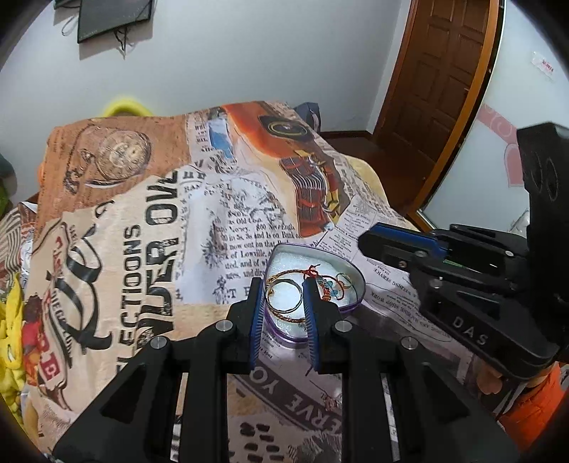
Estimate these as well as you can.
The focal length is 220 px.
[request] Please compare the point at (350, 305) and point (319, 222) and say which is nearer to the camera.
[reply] The point at (350, 305).
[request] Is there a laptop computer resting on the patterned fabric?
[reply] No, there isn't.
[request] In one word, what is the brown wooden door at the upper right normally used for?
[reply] Entry
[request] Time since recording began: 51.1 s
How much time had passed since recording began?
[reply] 51.1 seconds had passed since recording began.
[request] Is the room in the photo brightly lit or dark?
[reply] The room is brightly lit.
